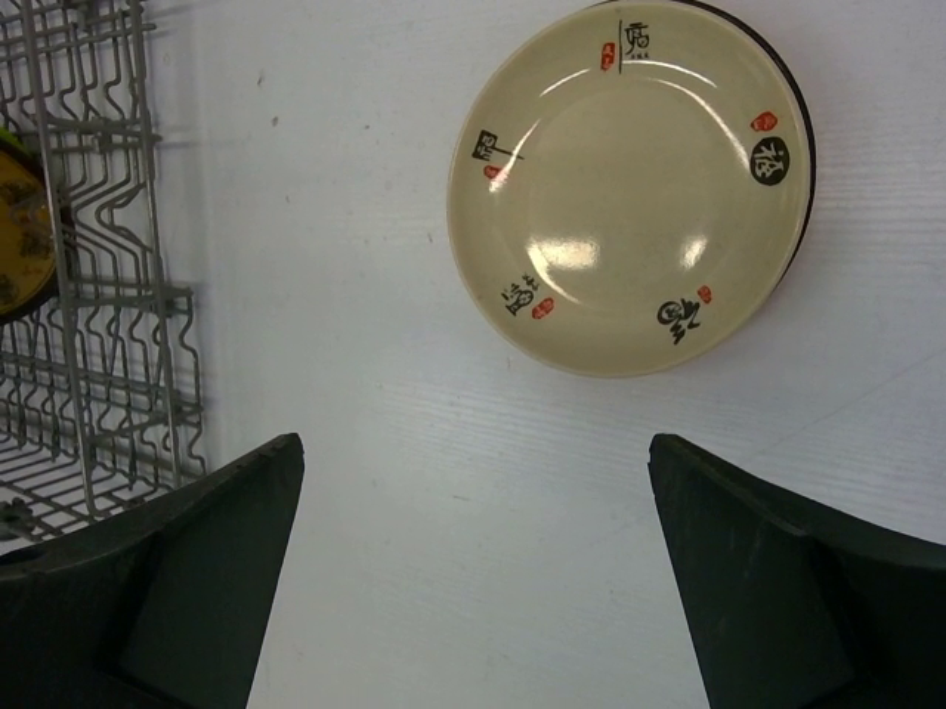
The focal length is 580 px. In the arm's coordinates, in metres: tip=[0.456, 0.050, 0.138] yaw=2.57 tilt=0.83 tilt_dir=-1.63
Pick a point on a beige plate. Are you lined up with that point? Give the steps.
Beige plate: pixel (631, 177)
Going straight down, the gripper lands at: (602, 376)
Gap right in the image: about 0.007 m
Gap up in the image: about 0.084 m
Image right, in the arm's axes = (cos(yaw), sin(yaw)) = (cos(2.57), sin(2.57)) = (-0.841, 0.541)
Image up, in the arm's axes = (-sin(yaw), cos(yaw)) = (-0.541, -0.841)
Move = gap right * image right + gap up * image up = 0.007 * (-0.841, 0.541) + 0.084 * (-0.541, -0.841) = (-0.051, -0.067) m
Target = tip + move = (0.456, 0.050) + (-0.051, -0.067) = (0.405, -0.017) m
Length of the move = sqrt((-0.051)^2 + (-0.067)^2) = 0.084 m
Lined up (within 0.02 m)? 0.084 >= 0.02, so no
